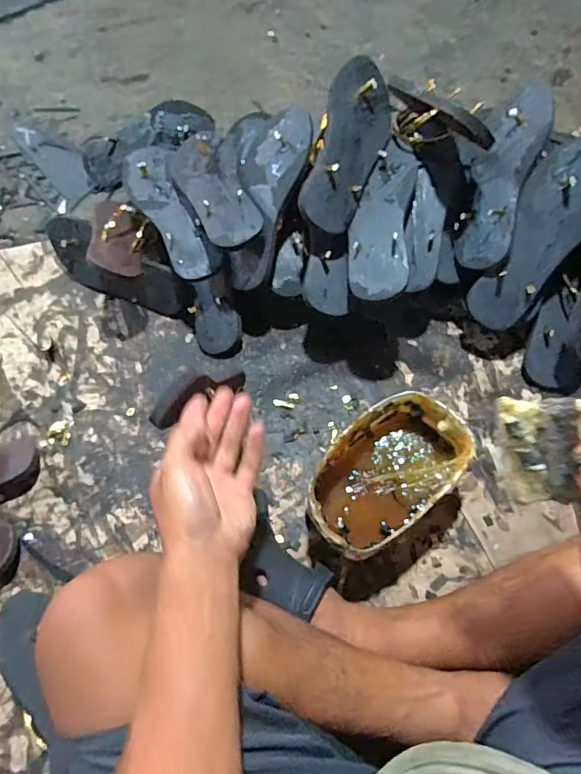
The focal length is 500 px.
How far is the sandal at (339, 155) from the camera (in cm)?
64.0
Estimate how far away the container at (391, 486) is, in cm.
60.4
